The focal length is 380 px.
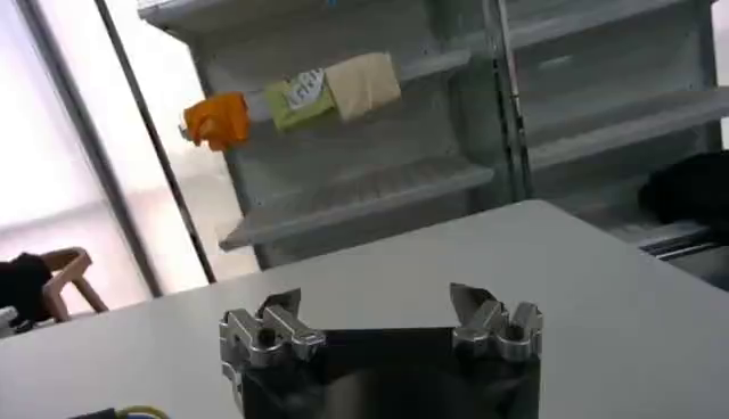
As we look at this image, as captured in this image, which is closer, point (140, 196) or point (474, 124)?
point (474, 124)

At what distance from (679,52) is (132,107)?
2.297m

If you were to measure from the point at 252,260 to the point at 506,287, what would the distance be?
5.129ft

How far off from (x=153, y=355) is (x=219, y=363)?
0.126 m

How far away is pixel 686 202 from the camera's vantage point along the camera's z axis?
1.194 metres

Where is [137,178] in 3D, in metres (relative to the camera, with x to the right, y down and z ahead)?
(-1.106, -0.183, 1.787)

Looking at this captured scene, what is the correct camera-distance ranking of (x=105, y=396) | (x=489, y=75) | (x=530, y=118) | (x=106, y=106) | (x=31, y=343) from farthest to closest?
(x=106, y=106) → (x=530, y=118) → (x=489, y=75) → (x=31, y=343) → (x=105, y=396)

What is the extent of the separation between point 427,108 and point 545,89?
0.468 meters

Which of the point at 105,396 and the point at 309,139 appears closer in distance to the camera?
the point at 105,396

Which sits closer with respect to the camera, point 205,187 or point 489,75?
point 489,75

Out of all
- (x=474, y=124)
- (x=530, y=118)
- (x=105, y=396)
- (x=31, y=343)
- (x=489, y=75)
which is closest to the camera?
(x=105, y=396)

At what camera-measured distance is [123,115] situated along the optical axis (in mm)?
1712

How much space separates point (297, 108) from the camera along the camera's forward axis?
1105 millimetres

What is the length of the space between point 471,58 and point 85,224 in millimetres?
1944

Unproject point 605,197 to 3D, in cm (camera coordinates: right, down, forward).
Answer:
(97.1, -7.8, 153.6)

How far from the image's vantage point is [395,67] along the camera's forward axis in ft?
3.613

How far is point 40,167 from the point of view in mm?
1792

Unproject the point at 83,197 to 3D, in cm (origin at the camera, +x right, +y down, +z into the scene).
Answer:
(-139.7, -9.3, 182.9)

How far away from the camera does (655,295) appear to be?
13.35 inches

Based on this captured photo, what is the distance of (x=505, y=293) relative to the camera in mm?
411

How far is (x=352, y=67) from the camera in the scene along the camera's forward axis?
3.601ft

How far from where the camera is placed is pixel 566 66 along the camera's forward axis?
1.454 m

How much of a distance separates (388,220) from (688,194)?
1005 millimetres
